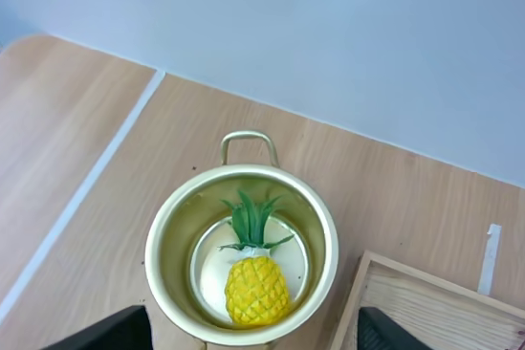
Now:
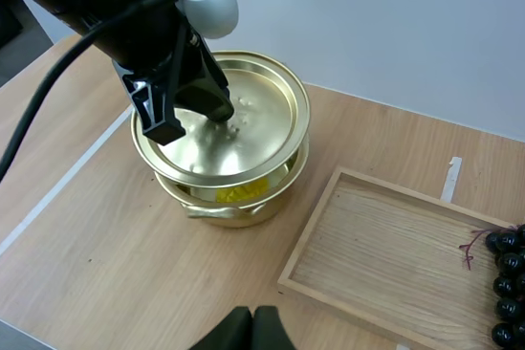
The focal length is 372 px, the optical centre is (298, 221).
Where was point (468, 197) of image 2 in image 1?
[509, 279]
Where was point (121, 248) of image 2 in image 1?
out of view
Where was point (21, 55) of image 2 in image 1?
out of view
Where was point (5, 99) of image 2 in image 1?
out of view
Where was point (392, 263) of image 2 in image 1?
out of view
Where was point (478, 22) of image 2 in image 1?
out of view
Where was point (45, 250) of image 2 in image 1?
out of view
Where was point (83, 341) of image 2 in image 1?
out of view
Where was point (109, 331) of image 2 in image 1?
out of view
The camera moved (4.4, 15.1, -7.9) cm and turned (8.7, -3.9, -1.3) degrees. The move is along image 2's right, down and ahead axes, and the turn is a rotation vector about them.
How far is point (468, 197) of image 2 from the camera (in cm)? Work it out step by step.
Match in image 1: (509, 279)
Lens distortion: small
Without the rotation = (509, 279) rotated by (-8.7, 3.9, 1.3) degrees = (551, 348)
Shift in y = 348 - 197 = 151 px
Pixels from centre = 348 - 221 = 127 px
Depth = (focal length · move down - pixels from centre · move ahead) / shift = (372 · 15.1 - 127 · (-7.9)) / 151 = (5617.2 - (-1003.3)) / 151 = 6620.5 / 151 = 43.8 cm
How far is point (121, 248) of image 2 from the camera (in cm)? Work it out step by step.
Match in image 1: out of view, so can't triangulate
Estimated depth ≈ 41.5 cm
